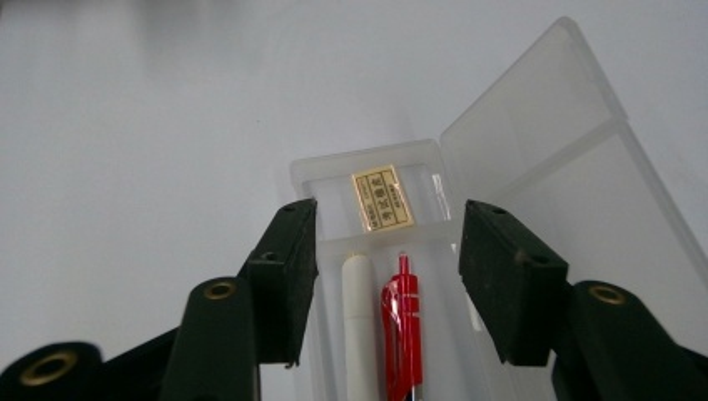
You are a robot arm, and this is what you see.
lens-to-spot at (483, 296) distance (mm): 87
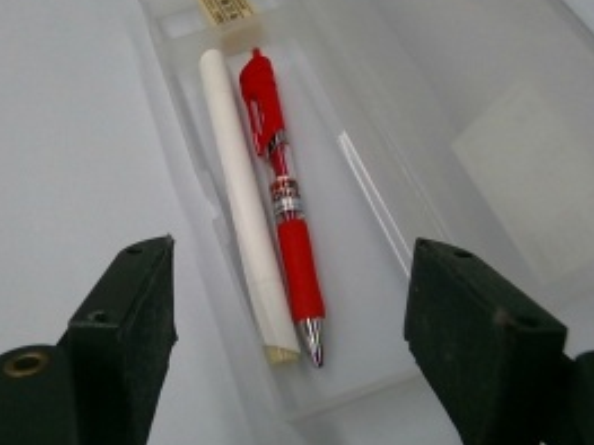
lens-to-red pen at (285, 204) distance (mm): 192
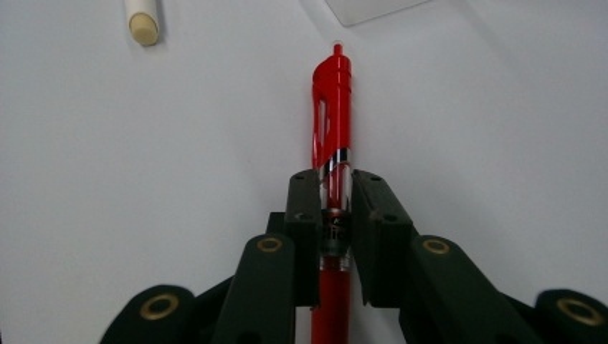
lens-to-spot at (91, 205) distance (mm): 113
